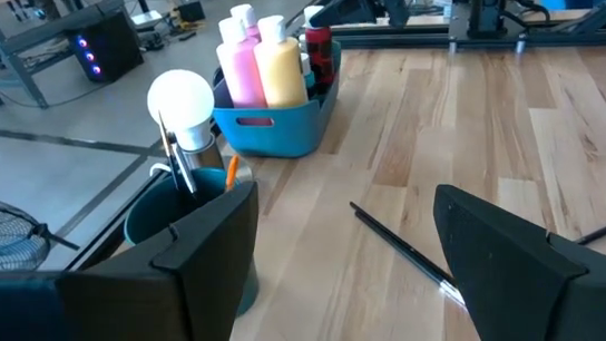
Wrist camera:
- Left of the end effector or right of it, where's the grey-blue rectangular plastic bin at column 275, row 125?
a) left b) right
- a) left
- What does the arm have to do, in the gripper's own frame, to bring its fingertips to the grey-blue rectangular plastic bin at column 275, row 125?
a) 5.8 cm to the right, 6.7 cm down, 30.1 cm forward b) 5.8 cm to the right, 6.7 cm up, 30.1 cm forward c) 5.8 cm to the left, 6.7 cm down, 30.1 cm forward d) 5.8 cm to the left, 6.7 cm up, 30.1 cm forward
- c) 5.8 cm to the left, 6.7 cm down, 30.1 cm forward
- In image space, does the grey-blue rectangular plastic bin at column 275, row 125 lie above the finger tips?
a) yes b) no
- a) yes
